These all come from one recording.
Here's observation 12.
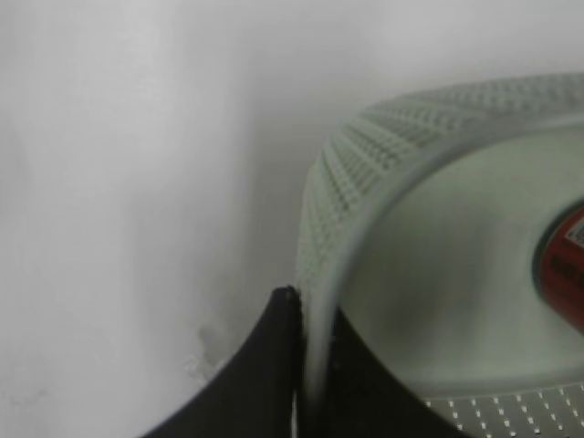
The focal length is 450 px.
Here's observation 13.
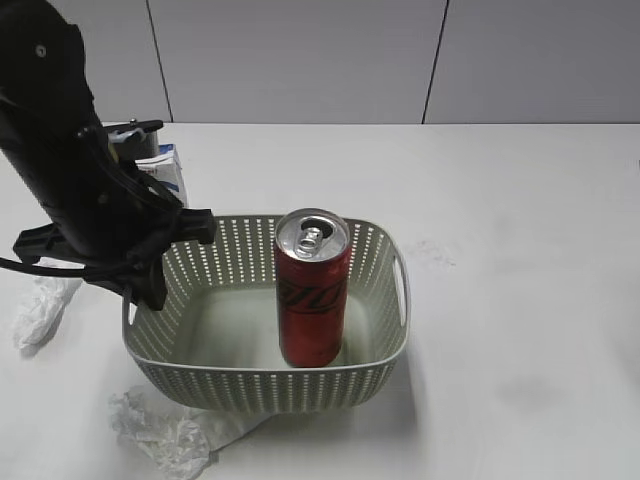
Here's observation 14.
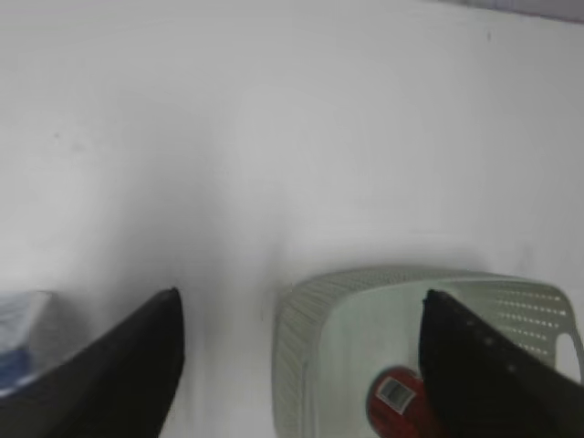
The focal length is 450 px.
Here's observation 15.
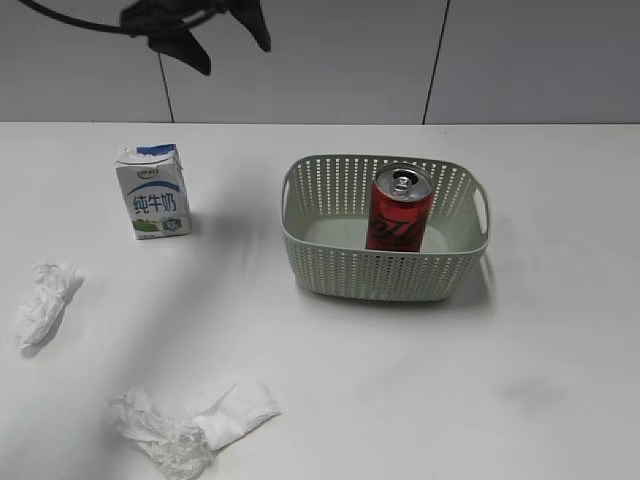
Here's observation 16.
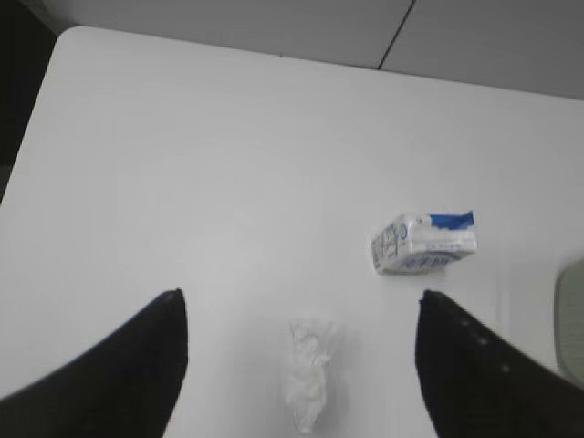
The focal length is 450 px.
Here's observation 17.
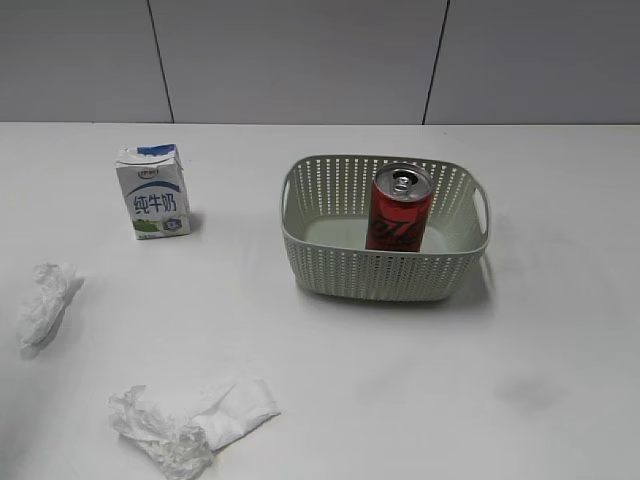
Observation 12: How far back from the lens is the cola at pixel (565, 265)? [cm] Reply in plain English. Somewhere near 17.6 cm.
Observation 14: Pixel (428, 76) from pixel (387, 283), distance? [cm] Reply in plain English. About 17.0 cm, straight-line.
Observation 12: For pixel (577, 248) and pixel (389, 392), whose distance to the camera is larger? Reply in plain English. That's pixel (577, 248).
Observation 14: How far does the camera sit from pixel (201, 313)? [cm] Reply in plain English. Looks like 29.8 cm.
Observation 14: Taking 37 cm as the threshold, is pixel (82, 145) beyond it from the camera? no
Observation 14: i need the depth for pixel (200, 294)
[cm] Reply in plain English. Maybe 29.8 cm.
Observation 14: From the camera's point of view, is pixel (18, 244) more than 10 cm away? yes
